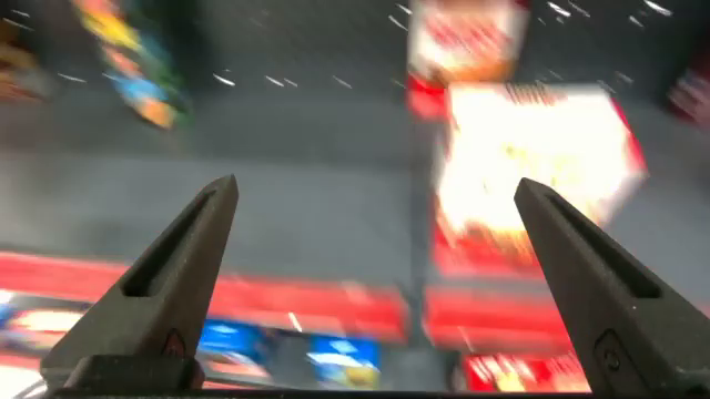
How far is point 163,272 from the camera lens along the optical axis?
8.4cm

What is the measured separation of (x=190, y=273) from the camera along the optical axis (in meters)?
0.087

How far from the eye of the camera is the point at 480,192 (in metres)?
0.235

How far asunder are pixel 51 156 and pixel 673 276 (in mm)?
650

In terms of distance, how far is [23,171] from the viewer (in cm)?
42.3

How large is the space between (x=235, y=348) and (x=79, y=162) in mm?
324

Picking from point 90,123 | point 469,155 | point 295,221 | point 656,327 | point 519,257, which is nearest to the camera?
point 656,327

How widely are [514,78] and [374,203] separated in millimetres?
271

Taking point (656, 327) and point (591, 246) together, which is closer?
point (656, 327)

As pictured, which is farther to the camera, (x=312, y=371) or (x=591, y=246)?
(x=312, y=371)

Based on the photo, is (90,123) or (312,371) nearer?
(90,123)

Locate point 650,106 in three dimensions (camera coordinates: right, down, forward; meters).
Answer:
(0.350, -0.108, 0.422)

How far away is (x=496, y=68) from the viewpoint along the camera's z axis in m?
0.444

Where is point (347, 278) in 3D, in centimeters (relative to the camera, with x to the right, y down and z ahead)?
(-0.4, 6.9, 30.9)

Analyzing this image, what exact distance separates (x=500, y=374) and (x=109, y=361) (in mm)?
564

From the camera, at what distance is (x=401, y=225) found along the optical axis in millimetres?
340

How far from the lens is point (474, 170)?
227mm

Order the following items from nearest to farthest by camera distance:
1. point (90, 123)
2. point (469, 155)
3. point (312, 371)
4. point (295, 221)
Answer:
point (469, 155), point (295, 221), point (90, 123), point (312, 371)

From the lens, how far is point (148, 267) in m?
0.083

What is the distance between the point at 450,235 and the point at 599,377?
0.193 metres

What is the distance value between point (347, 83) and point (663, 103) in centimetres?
38.3

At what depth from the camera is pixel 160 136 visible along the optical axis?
454 mm

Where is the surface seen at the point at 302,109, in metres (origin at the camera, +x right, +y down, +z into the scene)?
(-0.065, -0.115, 0.468)
